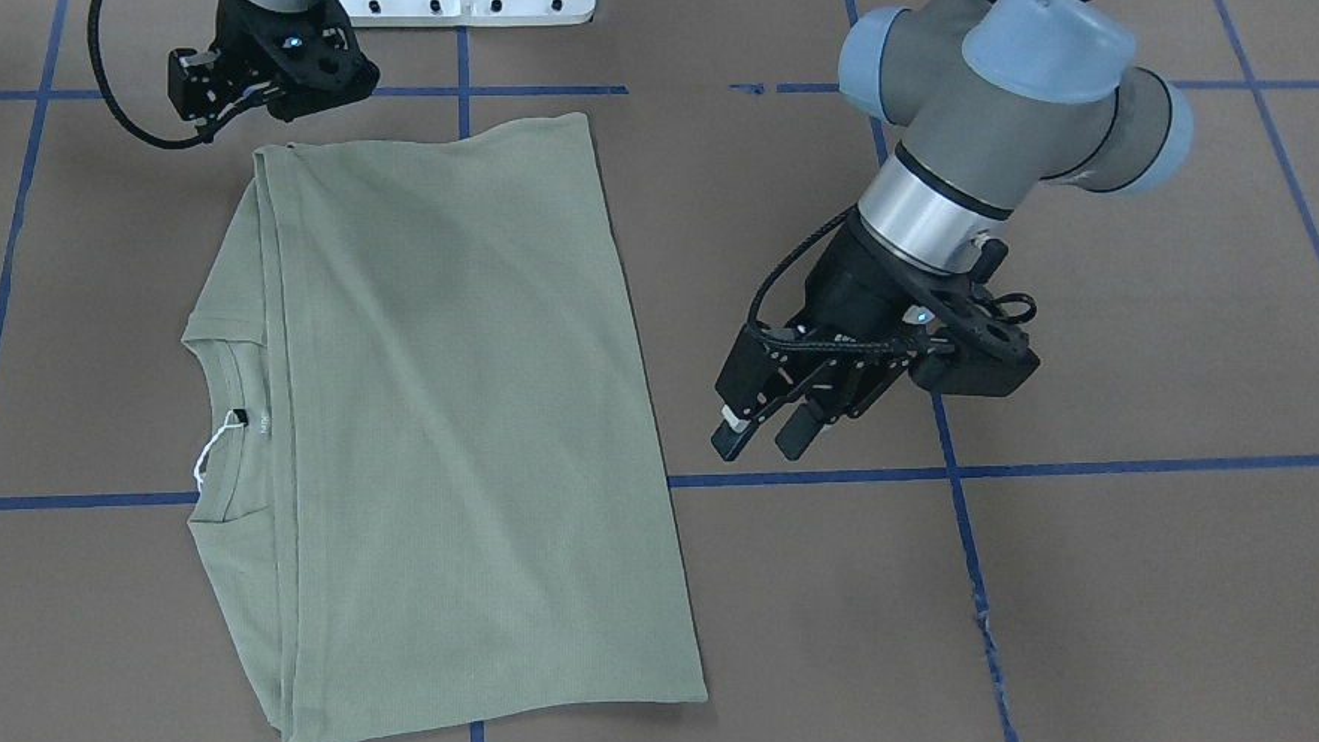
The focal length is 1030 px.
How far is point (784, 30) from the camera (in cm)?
105.5
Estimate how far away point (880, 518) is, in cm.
83.8
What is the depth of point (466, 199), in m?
0.923
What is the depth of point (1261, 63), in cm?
106.2
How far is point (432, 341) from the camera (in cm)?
87.6
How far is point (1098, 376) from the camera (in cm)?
89.9
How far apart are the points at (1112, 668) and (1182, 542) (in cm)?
13.2
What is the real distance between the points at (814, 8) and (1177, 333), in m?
0.466
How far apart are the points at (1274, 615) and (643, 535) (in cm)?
50.5
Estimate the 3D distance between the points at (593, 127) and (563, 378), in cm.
26.6
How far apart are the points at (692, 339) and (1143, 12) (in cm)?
63.3
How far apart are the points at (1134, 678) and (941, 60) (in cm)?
49.6
